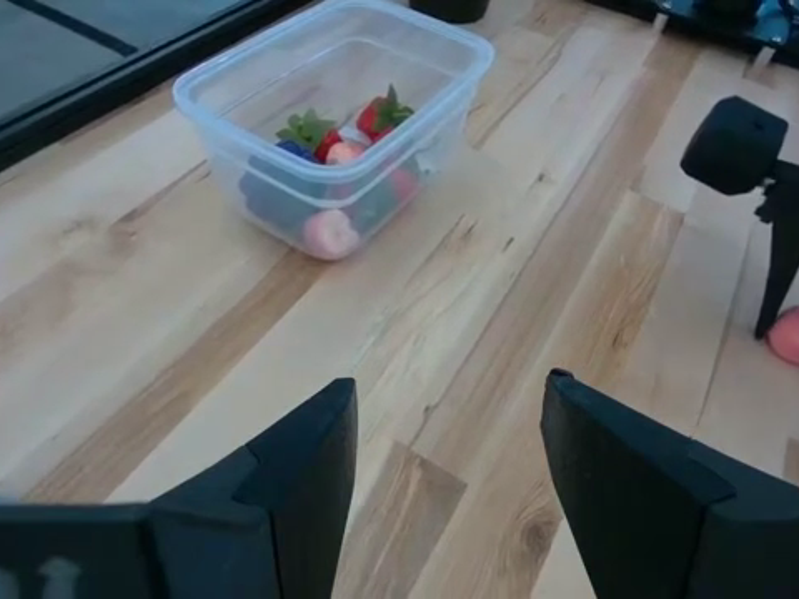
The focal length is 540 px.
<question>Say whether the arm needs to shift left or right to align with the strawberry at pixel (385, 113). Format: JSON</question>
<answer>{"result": "left"}</answer>
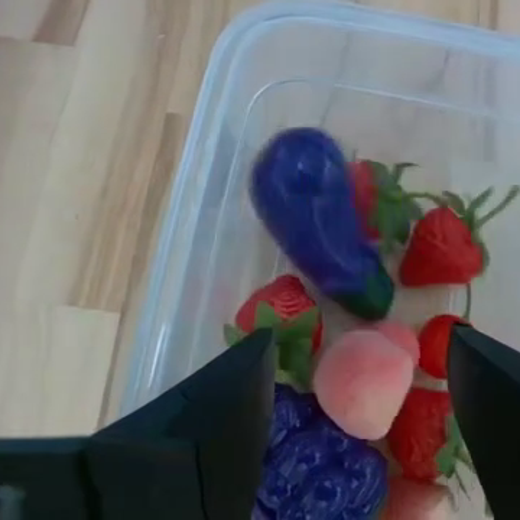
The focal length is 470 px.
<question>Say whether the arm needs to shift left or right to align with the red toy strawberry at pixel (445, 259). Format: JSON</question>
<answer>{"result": "right"}</answer>
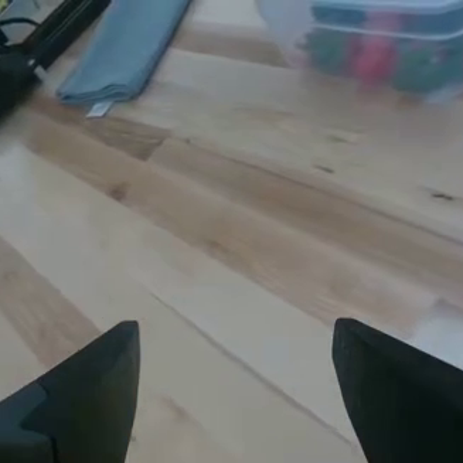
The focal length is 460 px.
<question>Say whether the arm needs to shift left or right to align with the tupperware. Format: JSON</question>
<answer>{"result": "right"}</answer>
